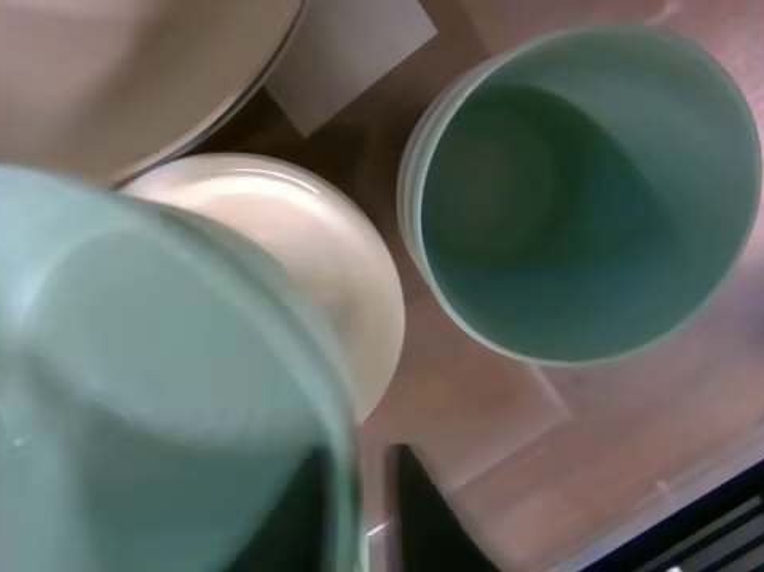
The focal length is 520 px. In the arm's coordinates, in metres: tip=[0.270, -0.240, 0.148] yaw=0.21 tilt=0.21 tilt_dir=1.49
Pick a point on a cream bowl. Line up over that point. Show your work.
Cream bowl: pixel (318, 239)
Spot straight below the gripper: (345, 298)
Error right in the image ≈ -0.010 m
Error up in the image ≈ 0.024 m
Image right, in the arm's axes = (cos(yaw), sin(yaw)) = (cos(0.21), sin(0.21)) = (0.978, 0.208)
Image up, in the arm's axes = (-sin(yaw), cos(yaw)) = (-0.208, 0.978)
Move = error right × image right + error up × image up = -0.010 × (0.978, 0.208) + 0.024 × (-0.208, 0.978) = (-0.015, 0.021) m
Target = tip + move = (0.270, -0.240) + (-0.015, 0.021) = (0.255, -0.219) m
Length of the move = √((-0.015)² + 0.021²) = 0.026 m
Lined up to begin with (within 0.02 m)? 0.026 ≥ 0.02, so no
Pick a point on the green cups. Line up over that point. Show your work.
Green cups: pixel (571, 176)
Spot straight below the gripper: (345, 298)
Error right in the image ≈ 0.079 m
Error up in the image ≈ 0.051 m
Image right, in the arm's axes = (cos(yaw), sin(yaw)) = (cos(0.21), sin(0.21)) = (0.978, 0.208)
Image up, in the arm's axes = (-sin(yaw), cos(yaw)) = (-0.208, 0.978)
Move = error right × image right + error up × image up = 0.079 × (0.978, 0.208) + 0.051 × (-0.208, 0.978) = (0.067, 0.066) m
Target = tip + move = (0.270, -0.240) + (0.067, 0.066) = (0.337, -0.174) m
Length of the move = √(0.067² + 0.066²) = 0.094 m
Lined up to begin with (within 0.02 m)? 0.094 ≥ 0.02, so no
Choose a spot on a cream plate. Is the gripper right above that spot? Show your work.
Cream plate: pixel (94, 80)
Spot straight below the gripper: (345, 298)
Error right in the image ≈ -0.090 m
Error up in the image ≈ 0.082 m
Image right, in the arm's axes = (cos(yaw), sin(yaw)) = (cos(0.21), sin(0.21)) = (0.978, 0.208)
Image up, in the arm's axes = (-sin(yaw), cos(yaw)) = (-0.208, 0.978)
Move = error right × image right + error up × image up = -0.090 × (0.978, 0.208) + 0.082 × (-0.208, 0.978) = (-0.105, 0.061) m
Target = tip + move = (0.270, -0.240) + (-0.105, 0.061) = (0.165, -0.179) m
Length of the move = √((-0.105)² + 0.061²) = 0.121 m
Lined up (within 0.02 m)? 0.121 ≥ 0.02, so no
